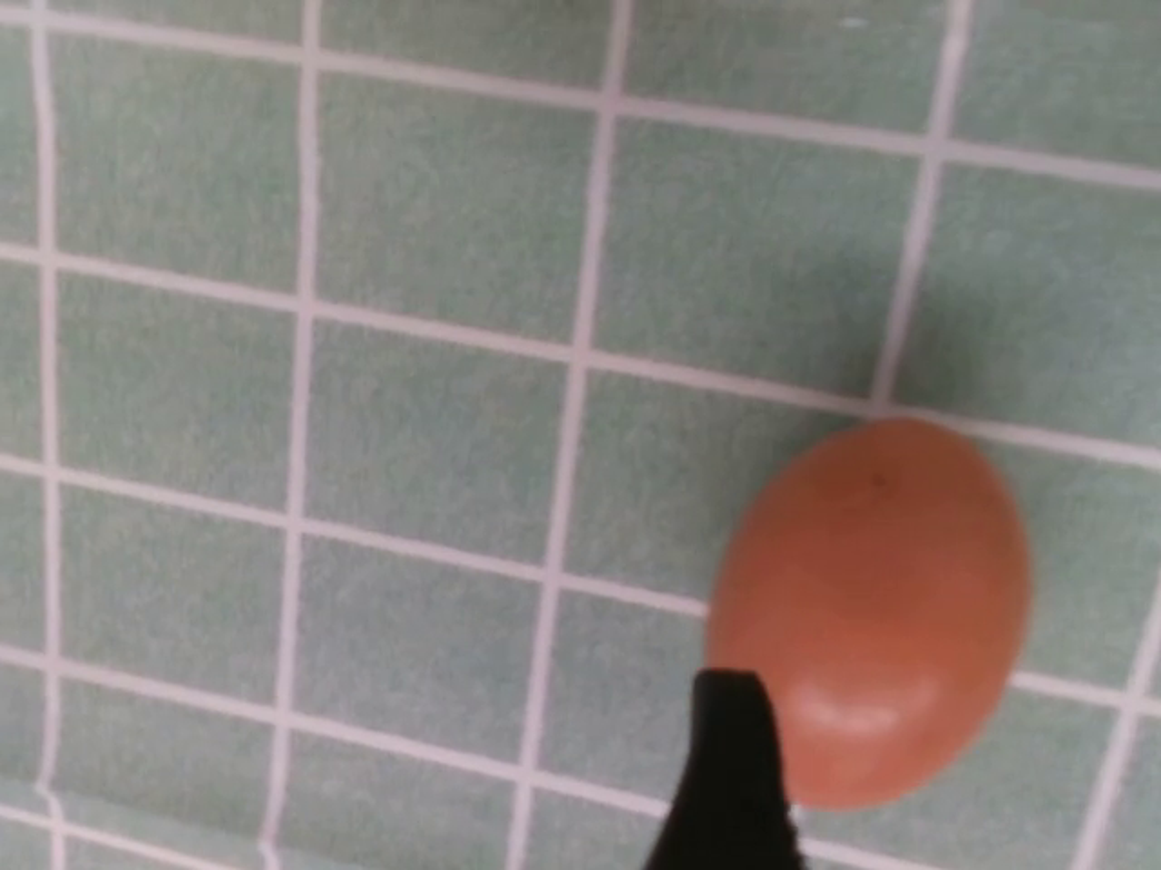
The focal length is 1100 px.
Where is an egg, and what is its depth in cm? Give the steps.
Location: (873, 589)
Opposite edges: (789, 466), (963, 747)
Apparent span = √((963 - 789)² + (747 - 466)²) = 331 px
Actual span ≈ 4.4 cm
Depth = focal length × actual span / apparent span = 1100 × 4.4 / 331 = 14.6 cm
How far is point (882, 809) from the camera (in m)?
0.19
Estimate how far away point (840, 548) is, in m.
0.14
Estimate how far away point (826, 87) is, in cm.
16.3
